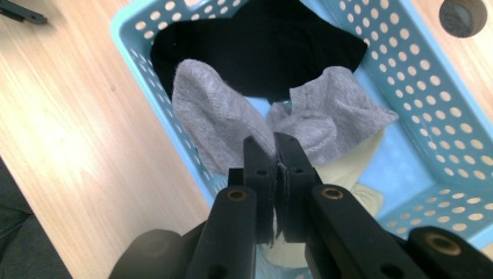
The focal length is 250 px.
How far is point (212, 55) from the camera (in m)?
0.265
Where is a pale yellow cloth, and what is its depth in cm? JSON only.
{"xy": [349, 169], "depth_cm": 26.1}
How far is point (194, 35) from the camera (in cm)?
25.3
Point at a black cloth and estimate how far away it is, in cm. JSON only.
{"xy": [262, 47], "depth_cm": 26.0}
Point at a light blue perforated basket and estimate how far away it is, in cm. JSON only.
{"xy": [442, 93], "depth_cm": 20.1}
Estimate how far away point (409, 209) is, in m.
0.252
